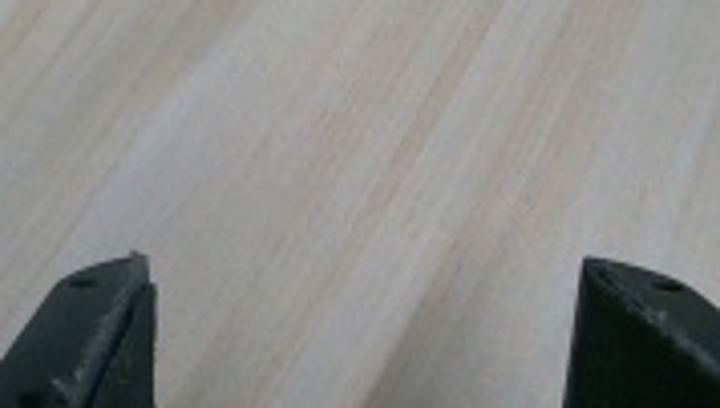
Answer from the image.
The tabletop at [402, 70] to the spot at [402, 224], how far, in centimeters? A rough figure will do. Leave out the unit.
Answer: 3
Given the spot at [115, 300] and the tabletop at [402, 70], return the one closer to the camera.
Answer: spot at [115, 300]
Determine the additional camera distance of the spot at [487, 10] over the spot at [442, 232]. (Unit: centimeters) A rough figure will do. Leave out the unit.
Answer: 2
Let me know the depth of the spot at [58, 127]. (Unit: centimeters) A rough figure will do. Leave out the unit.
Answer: 14
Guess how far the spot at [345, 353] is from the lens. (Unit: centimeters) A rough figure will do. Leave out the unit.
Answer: 13
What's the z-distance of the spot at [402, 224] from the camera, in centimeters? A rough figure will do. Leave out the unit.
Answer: 14
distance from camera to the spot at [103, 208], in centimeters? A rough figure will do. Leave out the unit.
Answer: 13
